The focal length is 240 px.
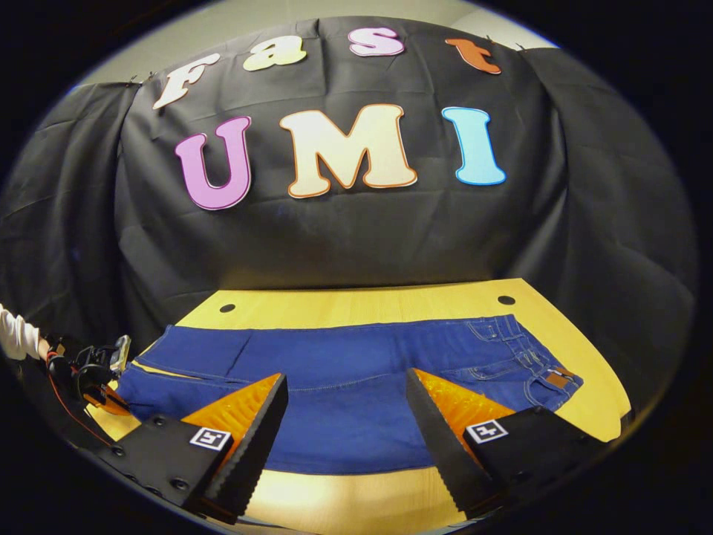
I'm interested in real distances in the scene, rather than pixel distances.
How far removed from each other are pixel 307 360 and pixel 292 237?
42.4 cm

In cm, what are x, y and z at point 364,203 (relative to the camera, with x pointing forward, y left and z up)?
(65.6, -2.3, 20.4)

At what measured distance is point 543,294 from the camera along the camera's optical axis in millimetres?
726

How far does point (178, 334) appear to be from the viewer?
0.481 m

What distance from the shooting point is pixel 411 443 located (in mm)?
223

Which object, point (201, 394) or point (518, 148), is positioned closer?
point (201, 394)

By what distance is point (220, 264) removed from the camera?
72.3 cm

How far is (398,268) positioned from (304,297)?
0.309 m

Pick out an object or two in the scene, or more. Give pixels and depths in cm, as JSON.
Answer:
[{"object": "table", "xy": [352, 305], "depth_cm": 67.0}]

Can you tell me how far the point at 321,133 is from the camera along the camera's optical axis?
1.919ft

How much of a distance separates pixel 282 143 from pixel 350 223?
34.6cm

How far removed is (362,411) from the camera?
28.9cm

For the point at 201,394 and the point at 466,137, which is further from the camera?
the point at 466,137

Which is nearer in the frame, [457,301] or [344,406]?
[344,406]

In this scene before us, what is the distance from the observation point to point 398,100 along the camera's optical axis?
551 mm

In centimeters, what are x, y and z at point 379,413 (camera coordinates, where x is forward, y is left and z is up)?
(28.3, -3.6, -23.7)

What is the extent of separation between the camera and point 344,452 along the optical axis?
0.711 feet

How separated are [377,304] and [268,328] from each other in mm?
308
